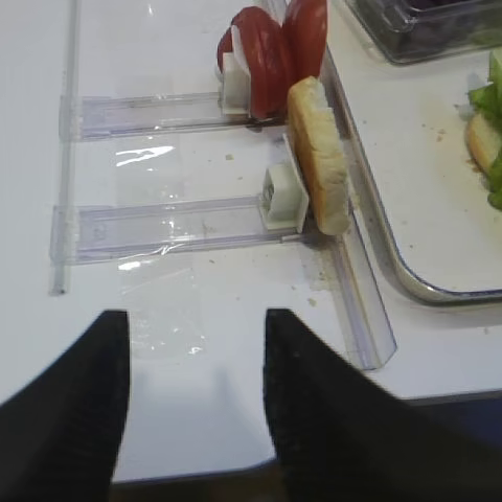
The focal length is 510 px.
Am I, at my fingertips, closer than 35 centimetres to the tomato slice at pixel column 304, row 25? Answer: yes
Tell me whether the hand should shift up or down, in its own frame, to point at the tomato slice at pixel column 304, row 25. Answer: up
